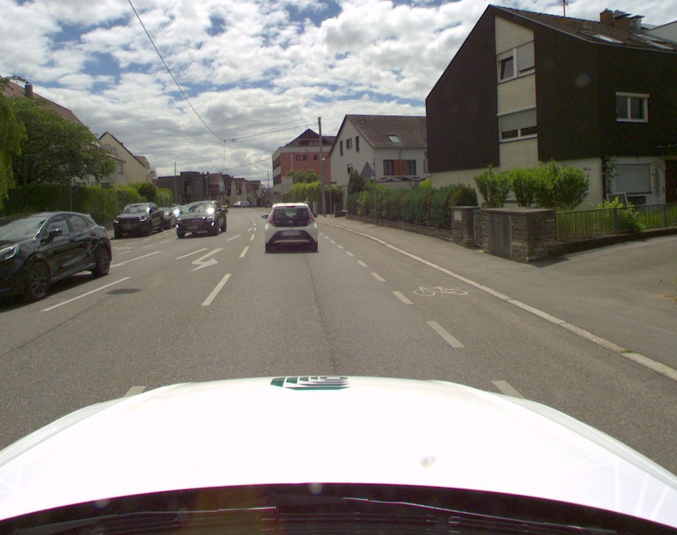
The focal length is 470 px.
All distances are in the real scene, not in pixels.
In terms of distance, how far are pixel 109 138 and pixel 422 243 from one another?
68.3 metres

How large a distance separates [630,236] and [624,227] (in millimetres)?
514

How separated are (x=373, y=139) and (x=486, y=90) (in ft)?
87.3

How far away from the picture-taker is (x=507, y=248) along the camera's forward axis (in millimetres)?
11716

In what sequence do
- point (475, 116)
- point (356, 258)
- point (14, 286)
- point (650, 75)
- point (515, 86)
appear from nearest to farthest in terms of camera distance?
1. point (14, 286)
2. point (356, 258)
3. point (650, 75)
4. point (515, 86)
5. point (475, 116)

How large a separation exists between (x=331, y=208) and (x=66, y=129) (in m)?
21.6

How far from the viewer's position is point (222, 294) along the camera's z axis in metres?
7.73

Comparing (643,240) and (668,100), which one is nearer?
(643,240)

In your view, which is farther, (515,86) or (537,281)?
(515,86)

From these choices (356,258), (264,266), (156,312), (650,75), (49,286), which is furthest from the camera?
(650,75)

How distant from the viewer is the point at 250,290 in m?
8.11

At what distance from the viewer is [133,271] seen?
10657 millimetres

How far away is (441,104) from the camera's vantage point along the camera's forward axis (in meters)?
25.6

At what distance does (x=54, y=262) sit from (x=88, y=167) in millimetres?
21557

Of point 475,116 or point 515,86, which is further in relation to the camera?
point 475,116

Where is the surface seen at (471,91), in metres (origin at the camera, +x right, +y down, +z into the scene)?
(6.70, -8.84, 23.51)

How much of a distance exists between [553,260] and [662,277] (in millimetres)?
2577

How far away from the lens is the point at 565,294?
746 cm

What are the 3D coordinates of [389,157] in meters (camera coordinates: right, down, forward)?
(5.13, -11.39, 48.56)

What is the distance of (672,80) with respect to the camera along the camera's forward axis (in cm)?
1938

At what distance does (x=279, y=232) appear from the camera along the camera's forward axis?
13.6m

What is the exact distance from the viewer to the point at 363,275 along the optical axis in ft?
31.7

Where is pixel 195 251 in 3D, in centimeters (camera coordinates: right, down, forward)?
(-463, -52, 1479)
